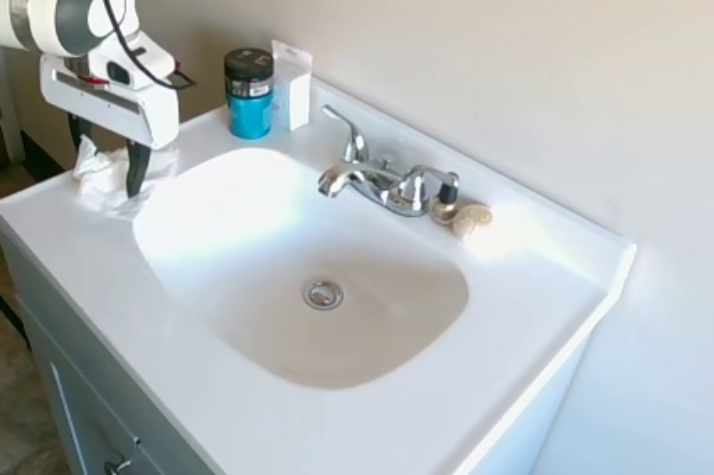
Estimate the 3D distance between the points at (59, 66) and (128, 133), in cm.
12.1
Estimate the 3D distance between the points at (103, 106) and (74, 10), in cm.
19.0
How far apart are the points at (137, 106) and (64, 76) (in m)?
0.12
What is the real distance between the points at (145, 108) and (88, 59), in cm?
8.1
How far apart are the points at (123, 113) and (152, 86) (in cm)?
5.5
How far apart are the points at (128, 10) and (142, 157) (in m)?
0.18
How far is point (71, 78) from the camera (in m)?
0.79
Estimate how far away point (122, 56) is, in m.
0.72
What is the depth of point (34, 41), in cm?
62.0
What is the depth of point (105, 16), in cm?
64.4
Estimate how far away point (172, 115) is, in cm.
75.8
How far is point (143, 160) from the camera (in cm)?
81.0
